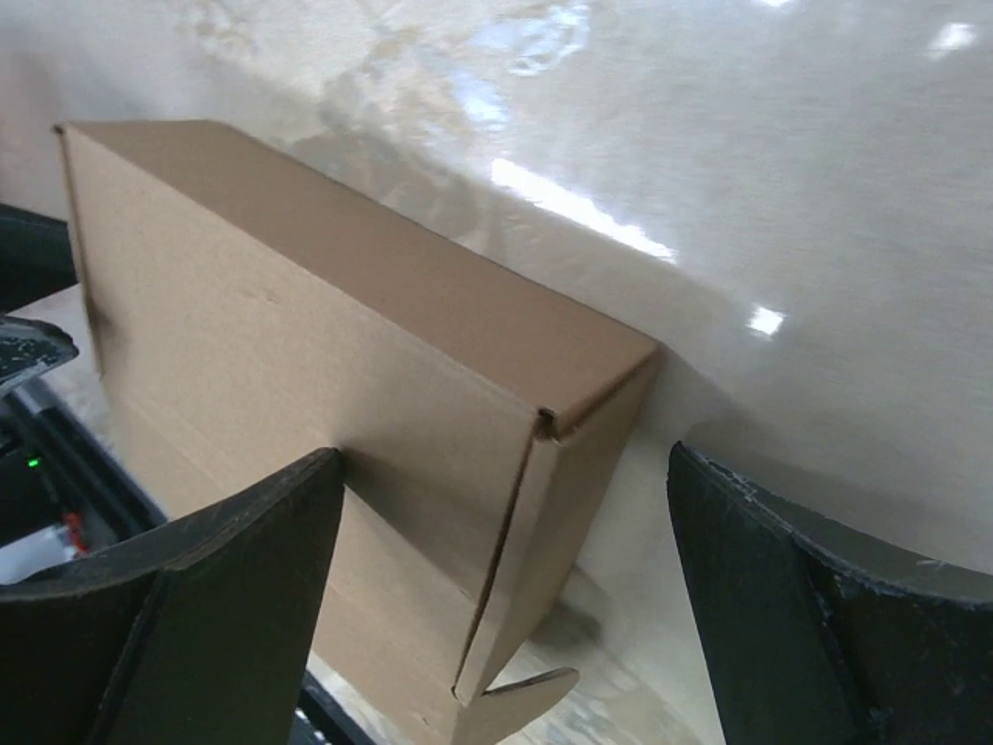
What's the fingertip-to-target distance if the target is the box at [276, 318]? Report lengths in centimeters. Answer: Approx. 6 cm
